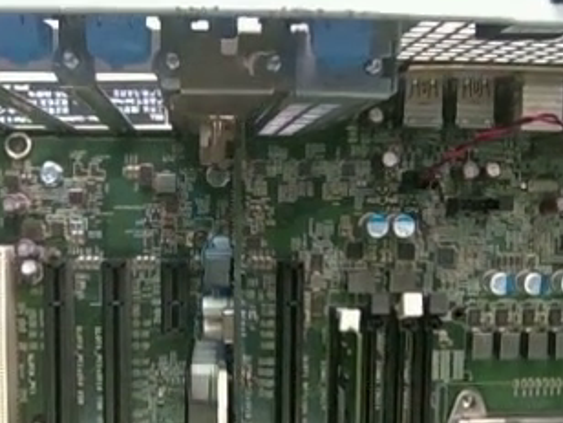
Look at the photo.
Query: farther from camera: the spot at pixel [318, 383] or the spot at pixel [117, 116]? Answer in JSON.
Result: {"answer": "spot at pixel [318, 383]"}
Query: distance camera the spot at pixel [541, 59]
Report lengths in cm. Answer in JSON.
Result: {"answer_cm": 22.2}
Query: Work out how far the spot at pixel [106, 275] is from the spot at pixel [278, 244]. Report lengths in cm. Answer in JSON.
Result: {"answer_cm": 6.2}
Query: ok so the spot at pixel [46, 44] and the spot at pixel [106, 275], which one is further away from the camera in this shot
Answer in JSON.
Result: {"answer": "spot at pixel [106, 275]"}
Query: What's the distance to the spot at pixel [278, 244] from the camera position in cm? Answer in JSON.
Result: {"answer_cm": 25.9}
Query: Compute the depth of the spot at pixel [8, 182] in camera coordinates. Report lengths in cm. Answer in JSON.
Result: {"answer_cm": 24.7}
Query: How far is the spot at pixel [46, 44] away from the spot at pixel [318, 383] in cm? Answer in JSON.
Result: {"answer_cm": 16.6}
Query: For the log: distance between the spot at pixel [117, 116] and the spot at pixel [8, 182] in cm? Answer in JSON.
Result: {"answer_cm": 6.7}
